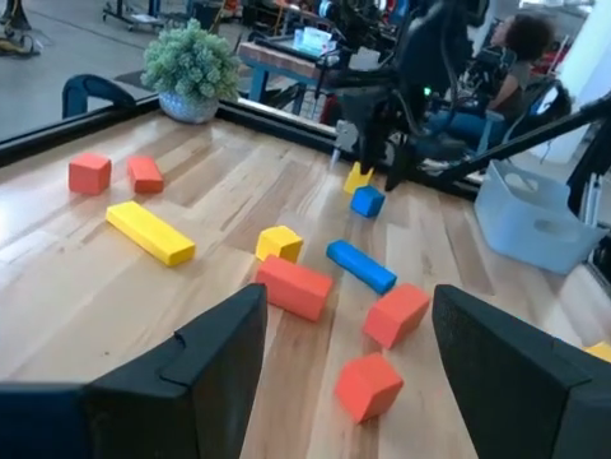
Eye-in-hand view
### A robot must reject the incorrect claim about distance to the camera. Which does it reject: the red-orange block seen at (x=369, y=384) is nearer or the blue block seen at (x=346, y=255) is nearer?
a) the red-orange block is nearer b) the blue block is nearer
b) the blue block is nearer

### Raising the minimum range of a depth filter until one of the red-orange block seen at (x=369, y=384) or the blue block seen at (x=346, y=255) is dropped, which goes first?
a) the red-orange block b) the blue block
a) the red-orange block

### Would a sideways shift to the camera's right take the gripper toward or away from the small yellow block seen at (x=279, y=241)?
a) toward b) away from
b) away from

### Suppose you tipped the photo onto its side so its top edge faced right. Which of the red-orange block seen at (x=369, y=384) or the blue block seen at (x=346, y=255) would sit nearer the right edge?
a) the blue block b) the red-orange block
a) the blue block

